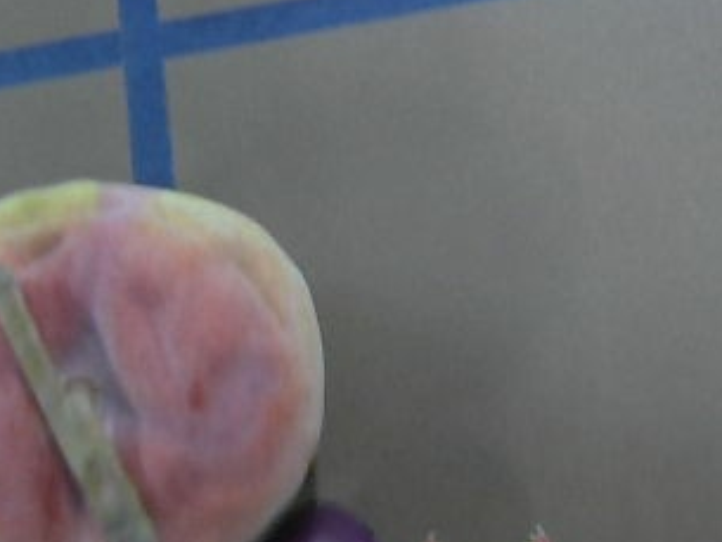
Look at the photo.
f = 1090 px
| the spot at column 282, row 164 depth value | 11 inches |
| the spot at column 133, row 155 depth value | 11 inches |
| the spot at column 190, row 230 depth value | 9 inches |
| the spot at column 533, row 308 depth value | 10 inches |
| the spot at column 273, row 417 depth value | 8 inches |
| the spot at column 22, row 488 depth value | 8 inches |
